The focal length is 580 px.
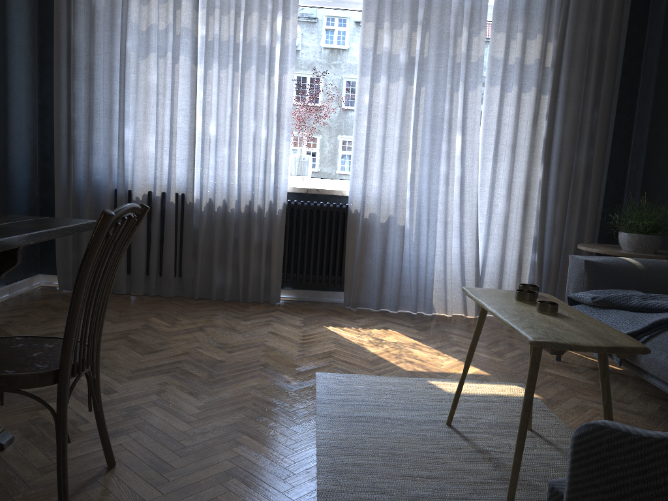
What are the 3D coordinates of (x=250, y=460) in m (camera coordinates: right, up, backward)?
(-0.27, -0.65, -1.87)

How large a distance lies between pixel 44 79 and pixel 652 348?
4.07 m

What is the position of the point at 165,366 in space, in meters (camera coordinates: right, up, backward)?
(-0.78, -0.50, -2.69)

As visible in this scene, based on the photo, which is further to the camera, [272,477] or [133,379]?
[133,379]

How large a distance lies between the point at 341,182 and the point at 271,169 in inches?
24.7

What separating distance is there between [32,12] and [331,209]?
2.44 m

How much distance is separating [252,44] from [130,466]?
117 inches

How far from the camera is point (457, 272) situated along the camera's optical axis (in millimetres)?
4151

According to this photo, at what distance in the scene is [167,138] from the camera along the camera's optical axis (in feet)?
13.2

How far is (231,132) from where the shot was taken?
3940mm

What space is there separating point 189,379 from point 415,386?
1.01 meters

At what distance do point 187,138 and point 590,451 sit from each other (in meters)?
3.59

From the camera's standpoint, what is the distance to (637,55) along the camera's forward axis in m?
4.17

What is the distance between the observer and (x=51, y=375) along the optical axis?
4.69 ft

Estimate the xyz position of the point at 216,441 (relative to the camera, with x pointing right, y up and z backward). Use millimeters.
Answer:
(-401, -622, -1981)

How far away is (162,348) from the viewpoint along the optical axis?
9.71 ft

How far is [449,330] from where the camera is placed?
3721mm

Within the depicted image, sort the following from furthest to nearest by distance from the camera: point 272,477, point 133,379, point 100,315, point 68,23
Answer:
point 68,23 > point 133,379 > point 272,477 > point 100,315

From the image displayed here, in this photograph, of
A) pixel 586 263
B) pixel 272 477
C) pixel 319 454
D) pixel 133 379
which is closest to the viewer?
pixel 272 477

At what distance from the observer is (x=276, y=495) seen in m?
1.67

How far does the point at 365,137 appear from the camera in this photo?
4.01m

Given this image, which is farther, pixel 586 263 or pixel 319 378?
pixel 586 263

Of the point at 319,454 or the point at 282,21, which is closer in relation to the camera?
the point at 319,454
